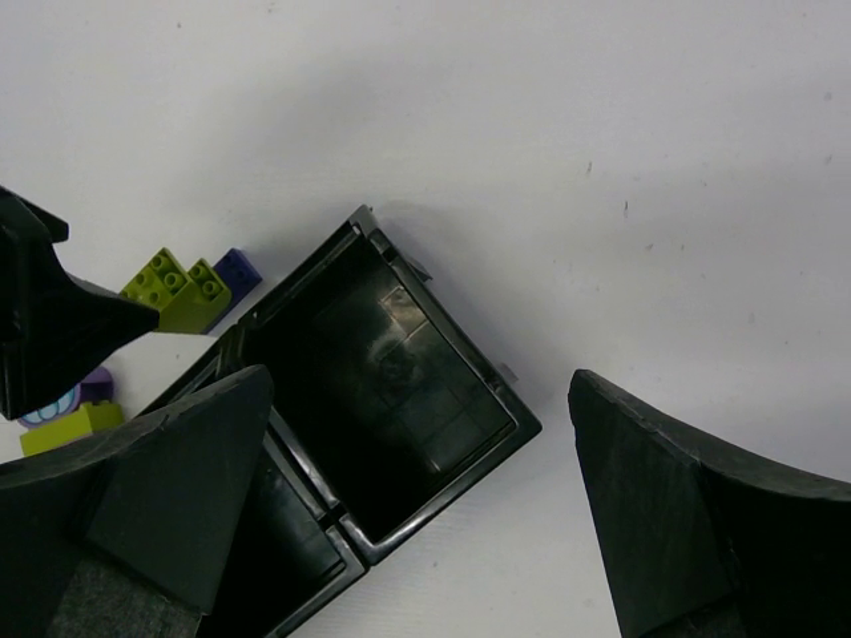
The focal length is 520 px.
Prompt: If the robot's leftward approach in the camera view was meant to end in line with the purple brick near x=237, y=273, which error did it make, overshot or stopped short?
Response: stopped short

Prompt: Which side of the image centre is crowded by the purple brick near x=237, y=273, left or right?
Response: left

